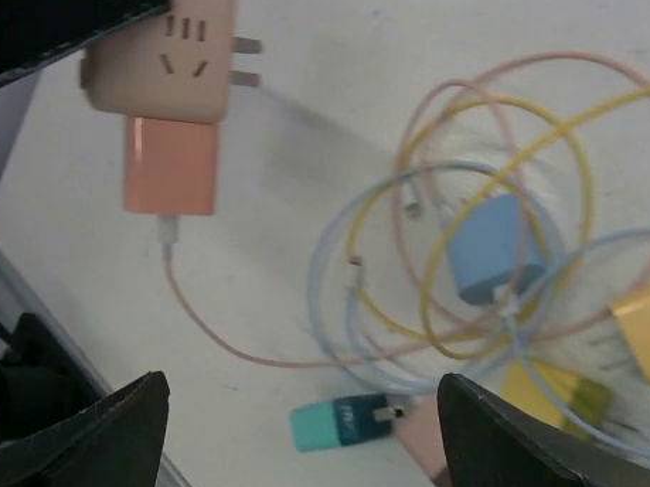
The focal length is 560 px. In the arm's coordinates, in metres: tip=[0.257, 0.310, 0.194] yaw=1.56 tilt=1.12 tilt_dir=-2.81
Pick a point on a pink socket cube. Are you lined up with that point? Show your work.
Pink socket cube: at (156, 46)
Spot straight below the gripper: (494, 391)
Gap right in the picture ≈ -0.075 m
Gap up in the picture ≈ 0.133 m
Picture right, in the arm's axes = (cos(yaw), sin(yaw)) = (cos(1.56), sin(1.56)) = (0.011, 1.000)
Picture up, in the arm's axes = (-sin(yaw), cos(yaw)) = (-1.000, 0.011)
Move = gap right × picture right + gap up × picture up = -0.075 × (0.011, 1.000) + 0.133 × (-1.000, 0.011) = (-0.134, -0.074) m
Target = tip + move = (0.257, 0.310) + (-0.134, -0.074) = (0.123, 0.236) m
Distance to move = √((-0.134)² + (-0.074)²) = 0.153 m
Lined up (within 0.02 m)? 0.153 ≥ 0.02, so no
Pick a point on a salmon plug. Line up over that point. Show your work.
Salmon plug: at (169, 164)
Spot straight below the gripper: (494, 391)
Gap right in the picture ≈ -0.095 m
Gap up in the picture ≈ 0.098 m
Picture right, in the arm's axes = (cos(yaw), sin(yaw)) = (cos(1.56), sin(1.56)) = (0.011, 1.000)
Picture up, in the arm's axes = (-sin(yaw), cos(yaw)) = (-1.000, 0.011)
Move = gap right × picture right + gap up × picture up = -0.095 × (0.011, 1.000) + 0.098 × (-1.000, 0.011) = (-0.099, -0.094) m
Target = tip + move = (0.257, 0.310) + (-0.099, -0.094) = (0.158, 0.216) m
Distance to move = √((-0.099)² + (-0.094)²) = 0.137 m
Already lined up (within 0.02 m)? 0.137 ≥ 0.02, so no
